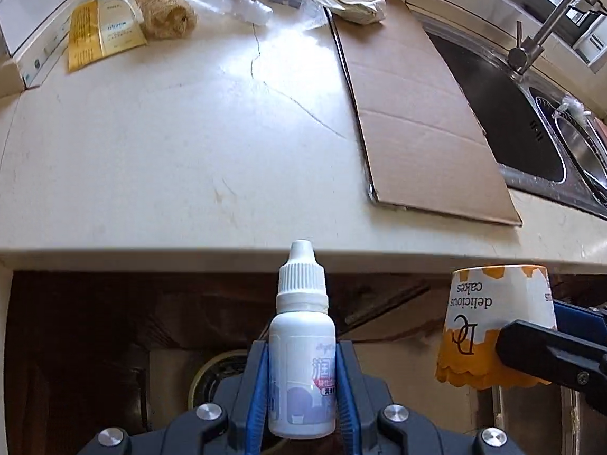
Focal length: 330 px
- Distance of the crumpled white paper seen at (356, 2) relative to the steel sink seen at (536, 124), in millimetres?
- 416 mm
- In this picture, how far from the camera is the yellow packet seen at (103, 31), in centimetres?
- 25.1 cm
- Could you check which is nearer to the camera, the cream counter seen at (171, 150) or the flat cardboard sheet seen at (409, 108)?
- the cream counter
